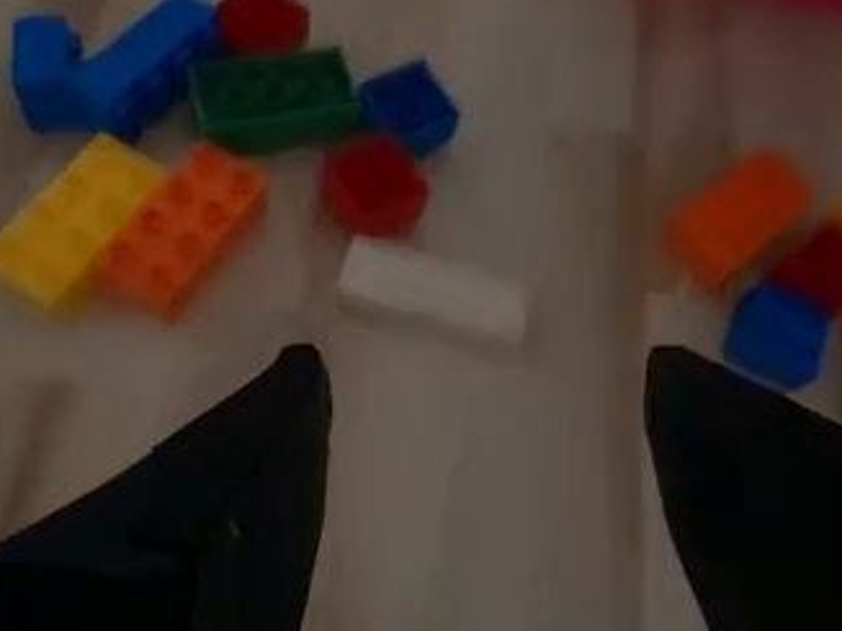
If the arm carries something sideways from the red block at pixel [377, 189] to the orange block at pixel [189, 225], which direction does it move across the picture, right or left? left
If a strip of tape covers one side edge of the picture far enough to hide the small blue brick at pixel [410, 112] but not the orange block at pixel [189, 225], which edge is it on: left or right? right
Reading the picture downward from its upper edge, which comes last, the small blue brick at pixel [410, 112] or the orange block at pixel [189, 225]? the orange block
